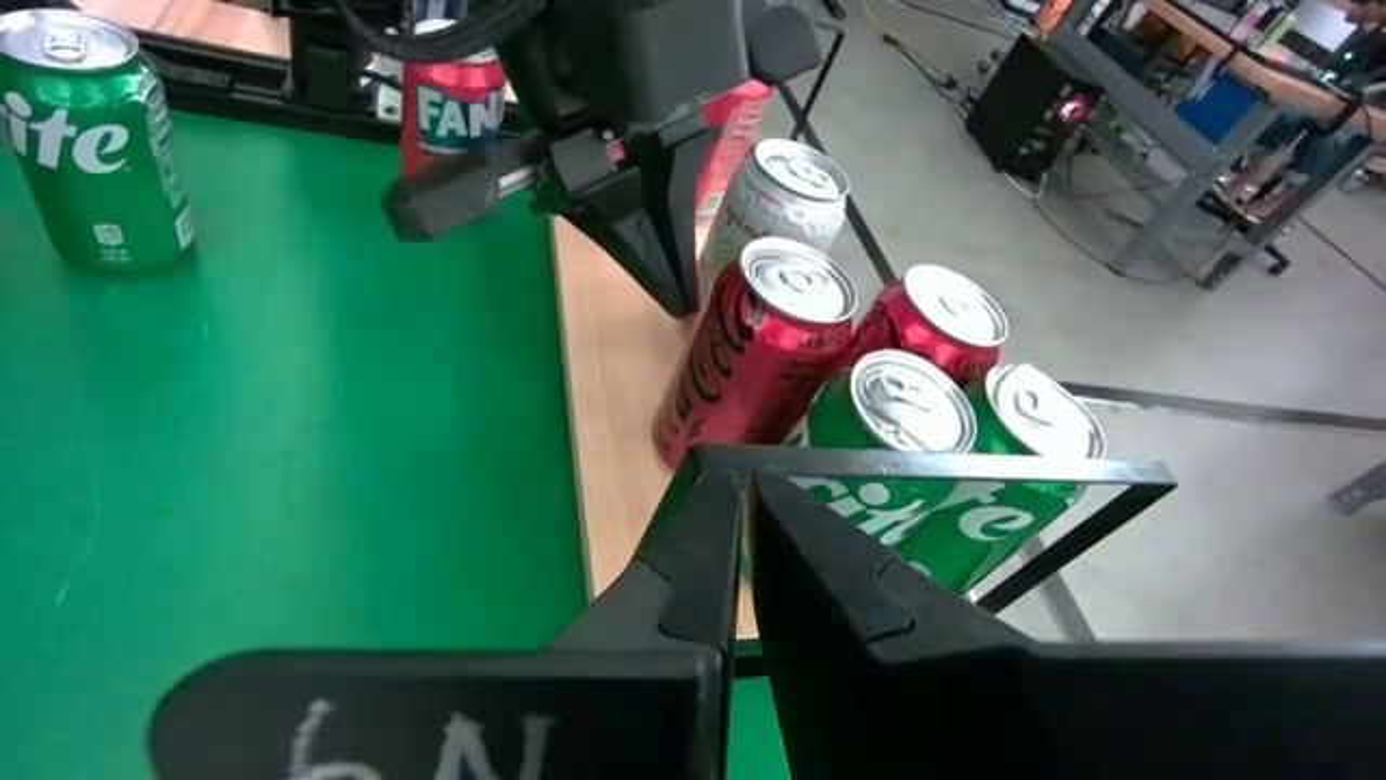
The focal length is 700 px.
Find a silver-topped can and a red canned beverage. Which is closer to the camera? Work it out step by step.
Silver-topped can: at (787, 193), depth ≈ 35.7 cm
Red canned beverage: at (455, 89), depth ≈ 43.7 cm
Comparison: 35.7 < 43.7
Answer: silver-topped can
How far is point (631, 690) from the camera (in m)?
0.034
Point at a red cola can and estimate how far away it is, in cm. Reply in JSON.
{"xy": [772, 334], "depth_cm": 29.1}
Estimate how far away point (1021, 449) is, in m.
0.271
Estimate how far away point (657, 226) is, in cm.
29.6
